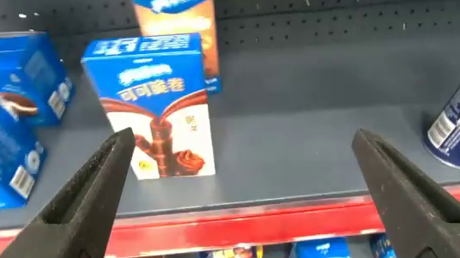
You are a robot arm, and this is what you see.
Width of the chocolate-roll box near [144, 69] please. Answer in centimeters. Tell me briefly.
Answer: In reality, the chocolate-roll box near [144, 69] is 8.0 centimeters wide.
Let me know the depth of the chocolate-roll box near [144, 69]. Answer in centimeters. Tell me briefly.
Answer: The chocolate-roll box near [144, 69] has a depth from the camera of 19.3 centimeters.
